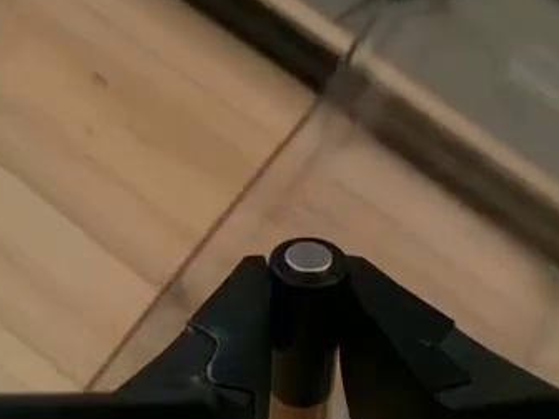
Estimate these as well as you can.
Let me know the depth of the surface at (x=228, y=22). (in meters) 0.291
Please tell me the depth of the battery at pixel (x=305, y=266) as seen from the camera. (in meters) 0.097
Compute the depth of the surface at (x=188, y=203) in camera coordinates. (in meters) 0.270
What is the depth value of the surface at (x=105, y=220)? (in meters) 0.263
i need the depth for the surface at (x=145, y=305)
(in meters) 0.256
The surface at (x=331, y=39) — depth? (in meters) 0.285
Taking depth into account, what's the distance between the battery at pixel (x=305, y=266) and the surface at (x=188, y=175)? (in meters) 0.186
Check whether the distance from the camera to the surface at (x=188, y=175) is below 0.6 m. Reply YES or NO. YES
